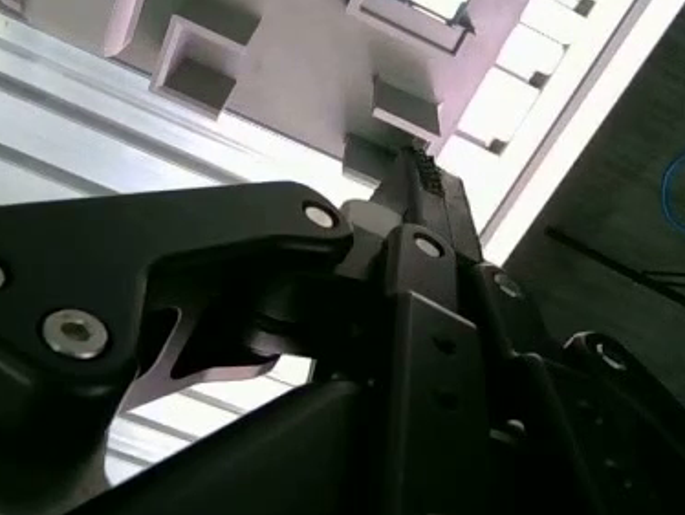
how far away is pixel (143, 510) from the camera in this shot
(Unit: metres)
Roughly 0.065 metres.
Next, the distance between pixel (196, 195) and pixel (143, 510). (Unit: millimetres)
Somewhere around 55 millimetres.
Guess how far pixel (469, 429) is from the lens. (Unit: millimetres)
84 millimetres, roughly.
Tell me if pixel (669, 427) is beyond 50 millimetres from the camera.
yes
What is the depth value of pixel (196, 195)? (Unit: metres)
0.110 metres or so.
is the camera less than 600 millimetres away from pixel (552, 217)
no
